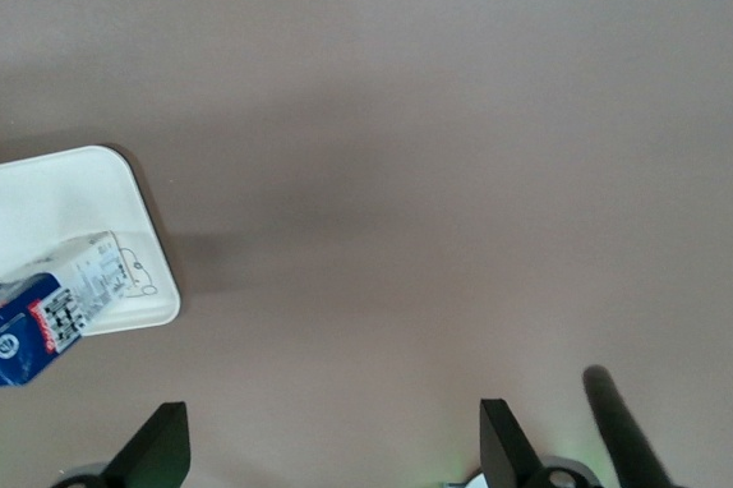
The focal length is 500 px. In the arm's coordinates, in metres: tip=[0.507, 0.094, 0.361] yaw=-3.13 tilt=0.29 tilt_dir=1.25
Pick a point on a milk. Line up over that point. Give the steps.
Milk: at (21, 327)
Where the gripper would land: (386, 151)
Gap right in the picture ≈ -0.292 m
Gap up in the picture ≈ -0.108 m
Picture right, in the arm's axes = (cos(yaw), sin(yaw)) = (cos(-3.13), sin(-3.13)) = (-1.000, -0.012)
Picture up, in the arm's axes = (-sin(yaw), cos(yaw)) = (0.012, -1.000)
Move = gap right × picture right + gap up × picture up = -0.292 × (-1.000, -0.012) + (-0.108) × (0.012, -1.000) = (0.291, 0.112) m
Goal = tip + move = (0.507, 0.094) + (0.291, 0.112) = (0.798, 0.206) m
Distance to move = √(0.291² + 0.112²) = 0.312 m
Lined up to begin with (within 0.02 m)? 0.312 ≥ 0.02, so no
